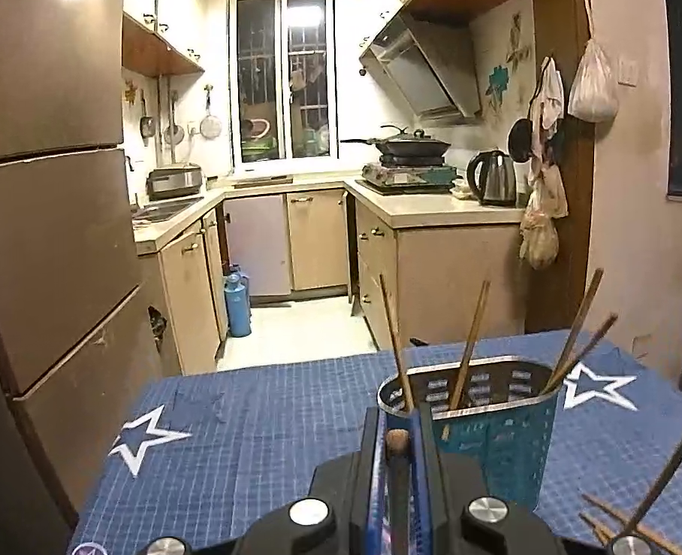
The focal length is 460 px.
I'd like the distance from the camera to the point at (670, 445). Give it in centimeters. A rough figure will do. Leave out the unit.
41

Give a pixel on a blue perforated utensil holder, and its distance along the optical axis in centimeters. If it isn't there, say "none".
(491, 417), 32cm

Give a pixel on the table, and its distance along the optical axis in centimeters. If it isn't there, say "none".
(262, 417), 58cm

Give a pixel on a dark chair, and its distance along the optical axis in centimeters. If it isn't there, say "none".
none

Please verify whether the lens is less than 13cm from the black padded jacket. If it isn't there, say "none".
none

